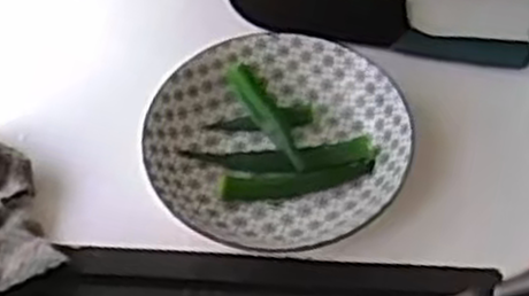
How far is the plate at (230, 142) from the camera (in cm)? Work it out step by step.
Edge pixels: (140, 142), (415, 142)
Real span ≈ 21.6 cm
Span in pixels = 415 − 140 = 275 px
Focal length ≈ 920 px
Depth = focal length × real span ÷ span in pixels = 920 × 21.6 ÷ 275 = 72.3 cm
